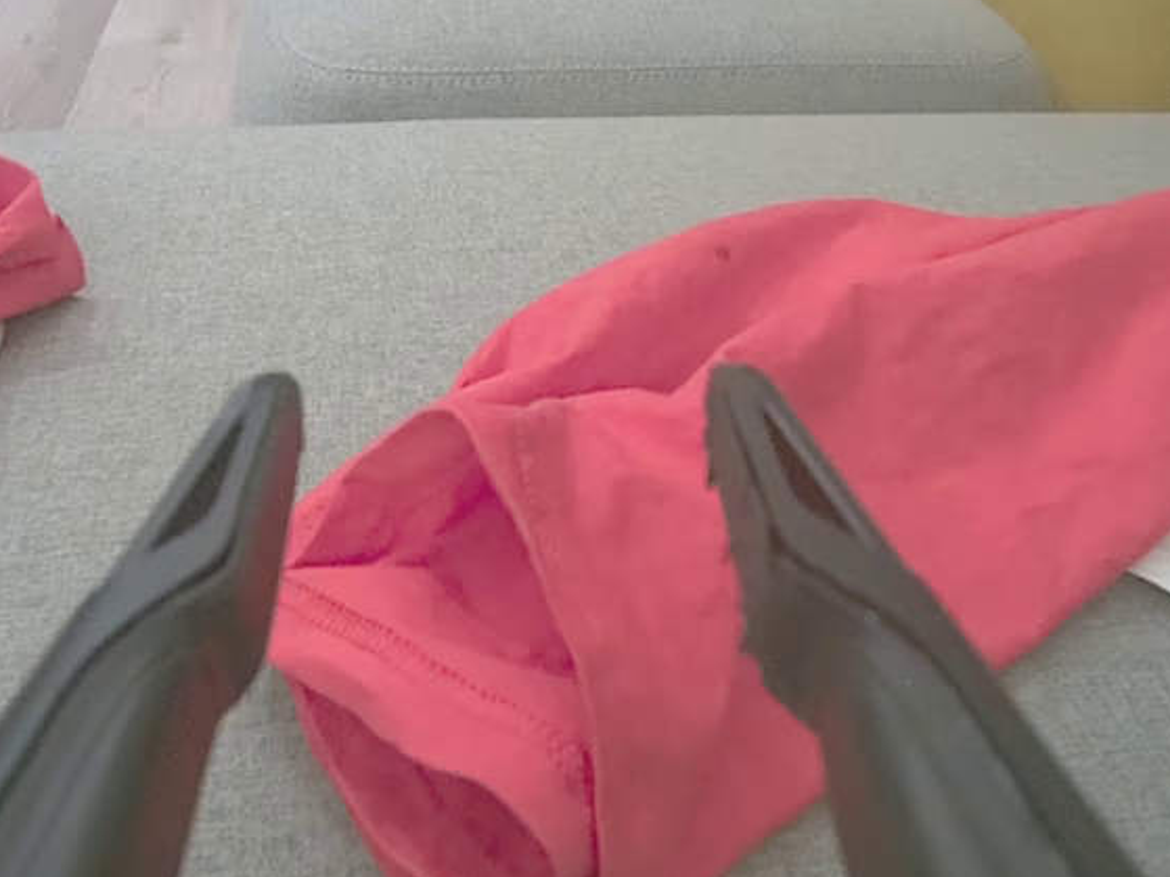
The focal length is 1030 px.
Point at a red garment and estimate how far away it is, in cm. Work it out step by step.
Position in the image: (936, 396)
Endpoints: (775, 207), (1043, 636)
Size in pixels = sqrt((1043 - 775)**2 + (636 - 207)**2) = 506 px
True size ~ 14.4 cm
Depth = focal length * true size / size in pixels = 1030 * 14.4 / 506 = 29.3 cm
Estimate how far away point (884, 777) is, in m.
0.07
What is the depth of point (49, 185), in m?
0.41
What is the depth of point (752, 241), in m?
0.31
